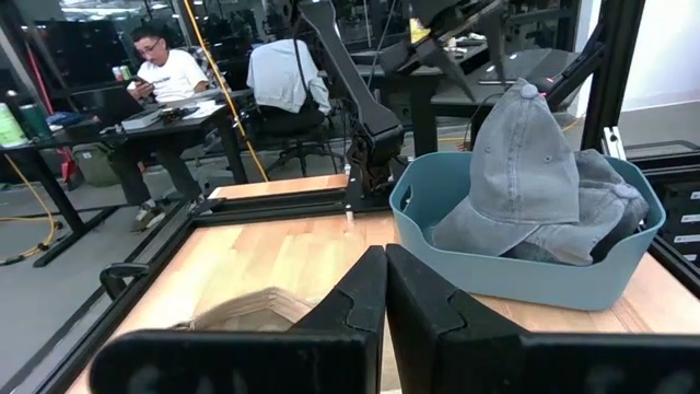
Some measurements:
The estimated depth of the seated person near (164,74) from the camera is 249cm.
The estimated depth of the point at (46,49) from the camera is 307cm.
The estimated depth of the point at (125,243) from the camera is 238cm.
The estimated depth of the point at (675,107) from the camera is 262cm.
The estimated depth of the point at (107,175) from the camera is 323cm.
